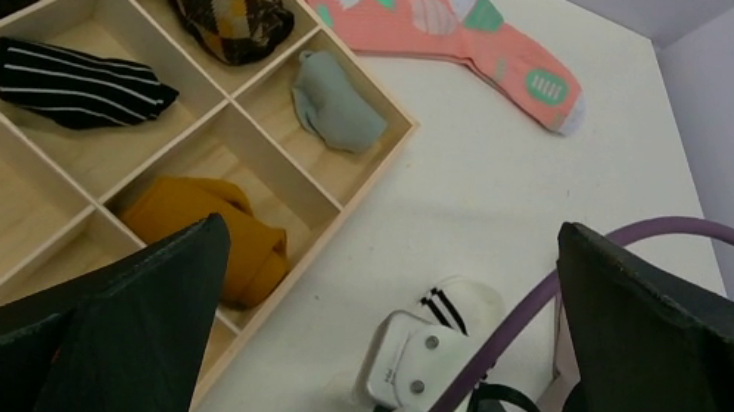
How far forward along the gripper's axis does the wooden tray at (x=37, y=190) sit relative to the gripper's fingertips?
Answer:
Approx. 0.118 m.
